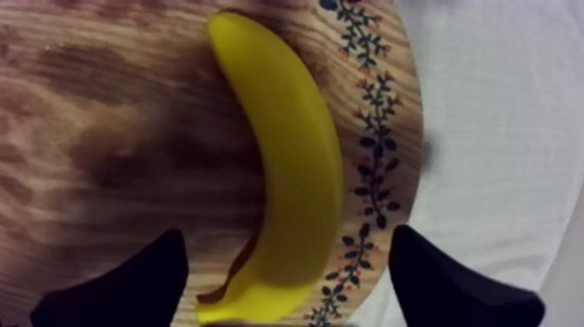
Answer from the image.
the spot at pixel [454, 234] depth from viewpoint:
20 centimetres
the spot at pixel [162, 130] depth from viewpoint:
14 centimetres
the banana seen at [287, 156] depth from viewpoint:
12 centimetres
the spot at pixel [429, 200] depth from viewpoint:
18 centimetres
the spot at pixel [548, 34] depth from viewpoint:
17 centimetres
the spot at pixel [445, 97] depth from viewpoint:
16 centimetres
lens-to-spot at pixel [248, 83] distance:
12 centimetres
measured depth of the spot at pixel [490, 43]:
16 centimetres
